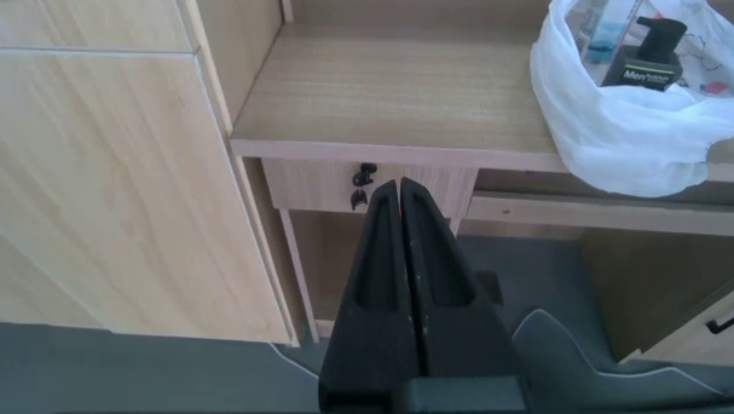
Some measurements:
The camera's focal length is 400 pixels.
Prompt: The bag @ 631,101 closer than 10 inches to the lens? Write 1 for yes and 0 for no.
Response: 0

Prompt: Give me the depth of the spot at 3,74. Reply in plain English.
Response: About 17.6 inches from the camera.

Prompt: From where this photo was taken, how far away is the spot at 520,287? Reply in plain English.
Response: Depth: 43.9 inches.

Prompt: What is the depth value of the spot at 119,270? Reply in plain English.
Response: I'd estimate 28.6 inches.

Prompt: From the camera, how far is the spot at 489,92? Reply in plain English.
Response: 22.4 inches from the camera.

Prompt: Checking: how far is the spot at 653,385 from my camera right now? Reply in plain English.
Response: Approximately 38.6 inches.

Prompt: As seen in the photo, which lies farther from the camera: the spot at 588,12 or the spot at 104,262? Reply in plain English.
Response: It would be the spot at 104,262.

